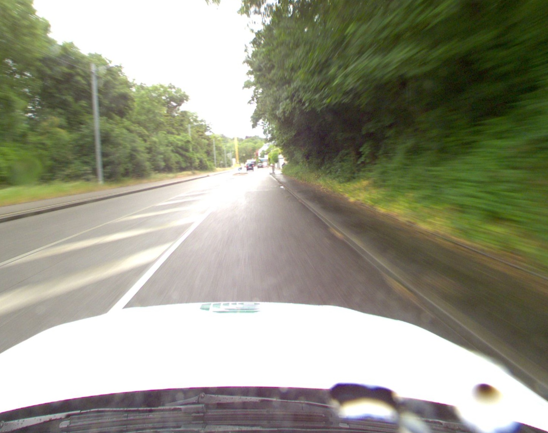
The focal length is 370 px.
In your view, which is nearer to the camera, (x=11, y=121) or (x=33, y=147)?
(x=11, y=121)

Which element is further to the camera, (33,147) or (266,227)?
(33,147)

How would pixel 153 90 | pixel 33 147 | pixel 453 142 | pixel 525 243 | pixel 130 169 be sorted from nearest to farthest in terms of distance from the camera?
pixel 525 243 < pixel 453 142 < pixel 33 147 < pixel 130 169 < pixel 153 90

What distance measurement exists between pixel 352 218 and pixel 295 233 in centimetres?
192

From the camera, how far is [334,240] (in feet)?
25.4

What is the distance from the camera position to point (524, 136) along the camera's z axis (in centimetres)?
622

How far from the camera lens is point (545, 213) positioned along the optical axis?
514 cm

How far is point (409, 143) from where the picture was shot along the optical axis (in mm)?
11858

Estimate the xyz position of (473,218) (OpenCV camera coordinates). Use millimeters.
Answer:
(3150, -19, 6488)

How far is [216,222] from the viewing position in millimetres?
9716

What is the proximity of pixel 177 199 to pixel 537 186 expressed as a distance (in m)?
13.4

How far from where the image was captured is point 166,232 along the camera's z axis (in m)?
8.42

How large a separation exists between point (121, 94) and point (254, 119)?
858 inches

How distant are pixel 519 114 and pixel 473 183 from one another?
7.66 feet

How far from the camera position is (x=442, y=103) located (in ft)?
32.3

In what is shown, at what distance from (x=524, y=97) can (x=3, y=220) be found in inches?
502

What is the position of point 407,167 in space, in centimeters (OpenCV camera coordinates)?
(392, -151, 1157)

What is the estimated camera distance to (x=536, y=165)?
6.05 meters

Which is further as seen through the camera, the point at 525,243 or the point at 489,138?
the point at 489,138

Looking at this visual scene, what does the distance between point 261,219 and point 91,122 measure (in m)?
23.1

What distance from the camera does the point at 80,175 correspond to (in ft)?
78.8

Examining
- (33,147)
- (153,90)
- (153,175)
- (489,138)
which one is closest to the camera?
(489,138)

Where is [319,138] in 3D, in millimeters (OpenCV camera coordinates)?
(3357, -6027, 28755)
